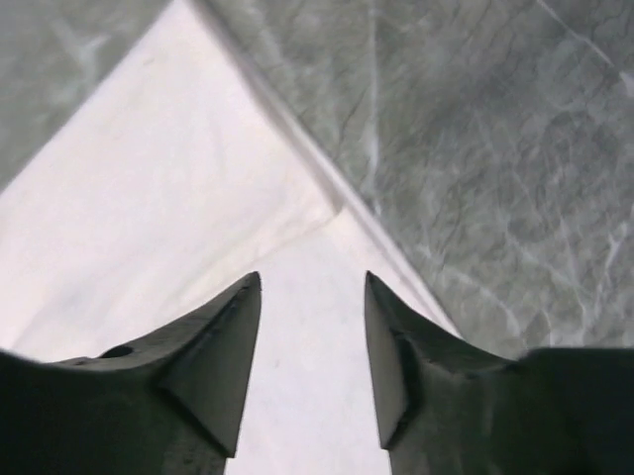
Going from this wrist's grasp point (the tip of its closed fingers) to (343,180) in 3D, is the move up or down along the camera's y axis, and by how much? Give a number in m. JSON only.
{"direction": "up", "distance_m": 0.050}

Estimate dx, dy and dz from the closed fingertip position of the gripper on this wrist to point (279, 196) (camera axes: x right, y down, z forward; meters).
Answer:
(-0.022, -0.042, 0.085)

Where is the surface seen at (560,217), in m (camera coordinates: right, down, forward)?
(0.130, -0.010, 0.214)

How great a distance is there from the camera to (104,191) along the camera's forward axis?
0.25 meters

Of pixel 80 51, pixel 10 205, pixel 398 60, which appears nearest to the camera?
pixel 398 60

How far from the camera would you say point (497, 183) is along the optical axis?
0.701 feet

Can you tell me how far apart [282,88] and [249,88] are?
0.064 ft

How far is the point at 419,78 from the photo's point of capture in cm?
20.4

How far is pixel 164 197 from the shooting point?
24.6cm

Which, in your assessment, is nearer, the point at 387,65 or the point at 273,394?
the point at 387,65

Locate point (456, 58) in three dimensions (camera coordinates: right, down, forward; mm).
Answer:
(67, -91, 198)

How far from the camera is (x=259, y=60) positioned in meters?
0.21

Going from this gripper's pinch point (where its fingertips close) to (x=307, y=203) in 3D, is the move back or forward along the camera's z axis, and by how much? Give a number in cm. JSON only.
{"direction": "forward", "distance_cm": 8.3}

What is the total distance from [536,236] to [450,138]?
2.94 inches

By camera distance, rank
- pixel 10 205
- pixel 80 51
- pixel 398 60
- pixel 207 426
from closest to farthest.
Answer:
pixel 207 426, pixel 398 60, pixel 80 51, pixel 10 205

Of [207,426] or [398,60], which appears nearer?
[207,426]

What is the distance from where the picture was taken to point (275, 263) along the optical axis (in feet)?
0.81

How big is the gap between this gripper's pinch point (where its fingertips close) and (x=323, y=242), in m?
0.09

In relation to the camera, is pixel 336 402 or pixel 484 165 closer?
pixel 484 165

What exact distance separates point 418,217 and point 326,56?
102 millimetres

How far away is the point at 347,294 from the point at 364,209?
2.22 inches

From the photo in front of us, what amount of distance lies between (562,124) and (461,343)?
0.17 metres

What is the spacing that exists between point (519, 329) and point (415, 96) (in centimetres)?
15.3

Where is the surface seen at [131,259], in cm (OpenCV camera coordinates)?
(-13.2, 1.6, 26.3)

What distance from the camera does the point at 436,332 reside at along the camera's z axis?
3.55 inches

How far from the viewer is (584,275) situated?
0.22 metres

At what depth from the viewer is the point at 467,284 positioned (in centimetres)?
23.4
